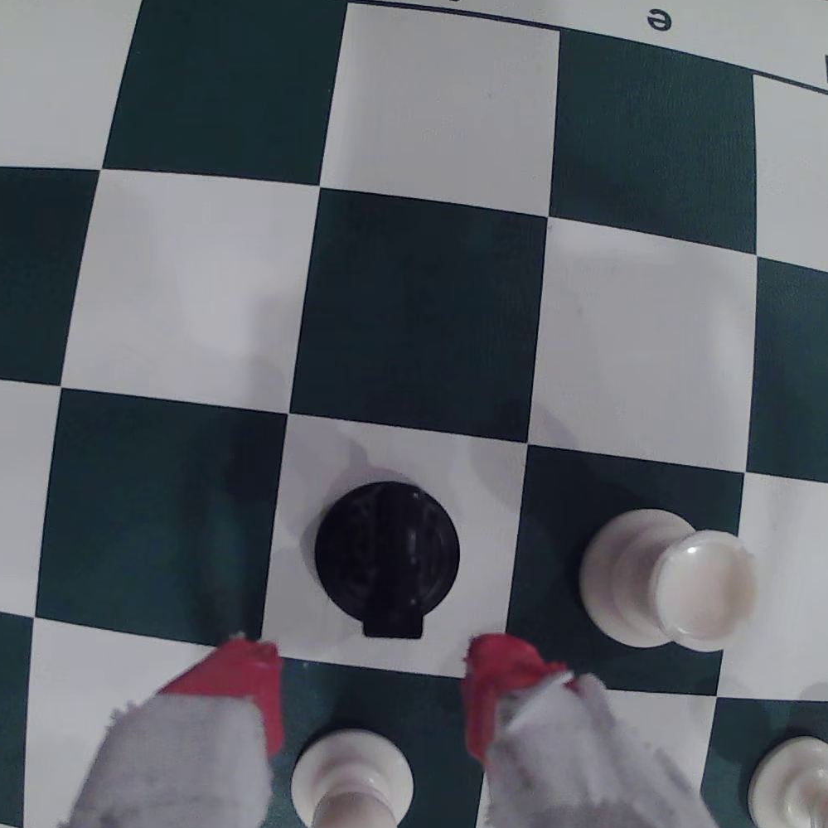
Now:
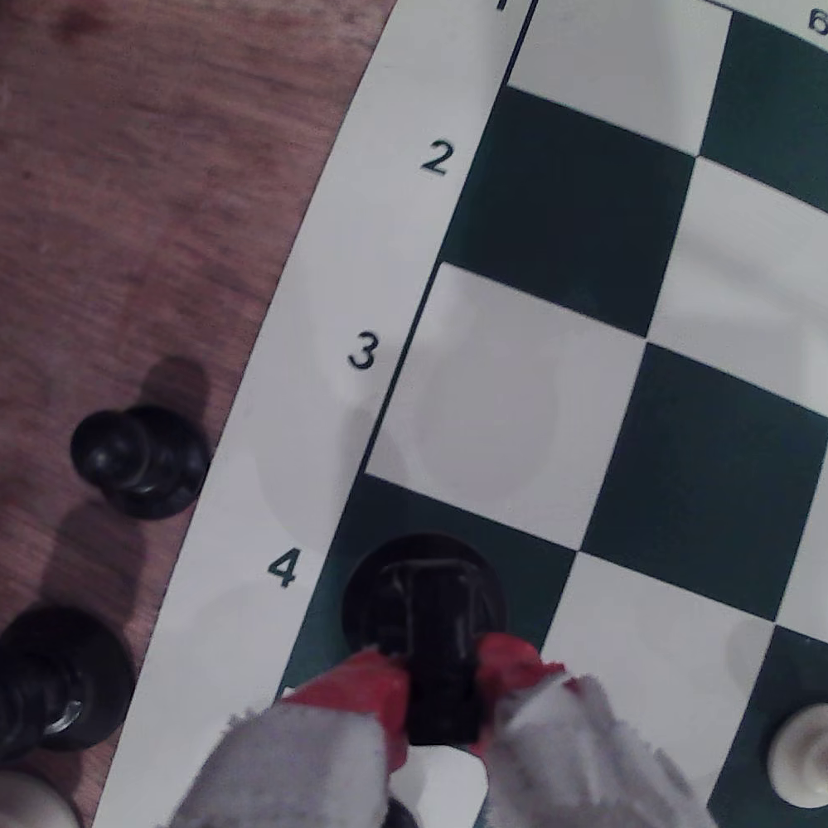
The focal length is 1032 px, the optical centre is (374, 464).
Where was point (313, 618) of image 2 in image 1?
out of view
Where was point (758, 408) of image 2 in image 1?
[201, 425]
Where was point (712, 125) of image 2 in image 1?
[122, 125]
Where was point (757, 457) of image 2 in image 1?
[208, 481]
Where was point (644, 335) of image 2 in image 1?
[63, 381]
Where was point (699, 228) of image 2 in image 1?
[110, 246]
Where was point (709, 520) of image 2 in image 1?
[166, 561]
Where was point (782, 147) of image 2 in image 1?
[206, 118]
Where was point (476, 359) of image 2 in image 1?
out of view
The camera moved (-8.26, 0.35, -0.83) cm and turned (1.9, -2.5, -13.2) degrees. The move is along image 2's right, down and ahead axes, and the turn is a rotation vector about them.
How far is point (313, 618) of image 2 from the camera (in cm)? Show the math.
In image 1: out of view, so can't triangulate
Depth by eye: about 16.1 cm
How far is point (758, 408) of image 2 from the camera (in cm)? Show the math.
In image 1: (201, 425)
Lens distortion: too large to triangulate
Depth by eye: about 16.2 cm
